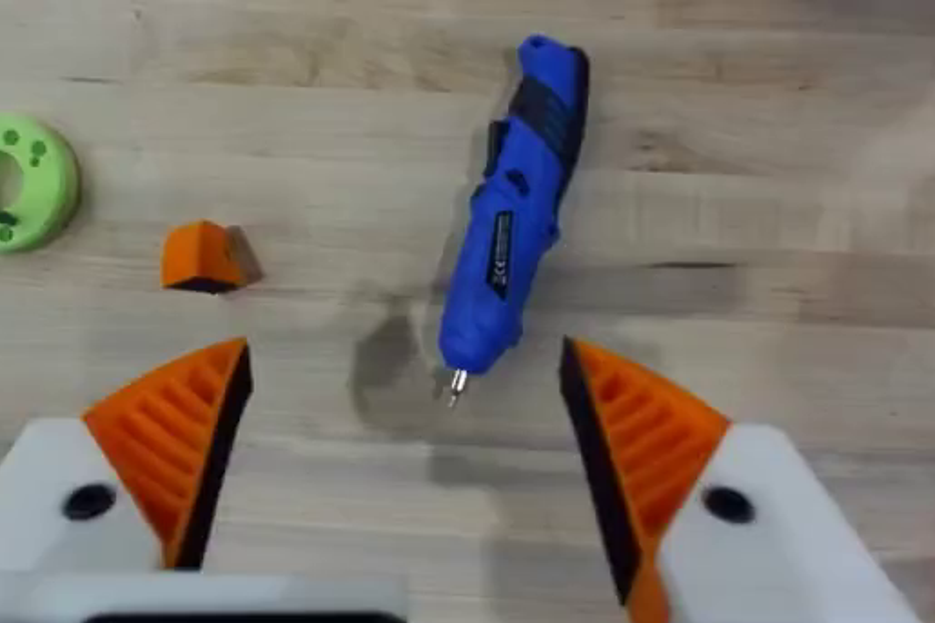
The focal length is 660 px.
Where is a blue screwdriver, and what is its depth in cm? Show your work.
Position in the image: (534, 138)
Endpoints: (475, 372), (558, 43)
Size in the image = sqrt((558 - 475)^2 + (372 - 43)^2) = 339 px
Actual size: about 20.0 cm
Distance from the camera = focal length * actual size / size in the image = 660 * 20.0 / 339 = 38.9 cm
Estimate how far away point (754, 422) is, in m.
0.423
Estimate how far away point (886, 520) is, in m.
0.421
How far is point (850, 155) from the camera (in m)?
0.420
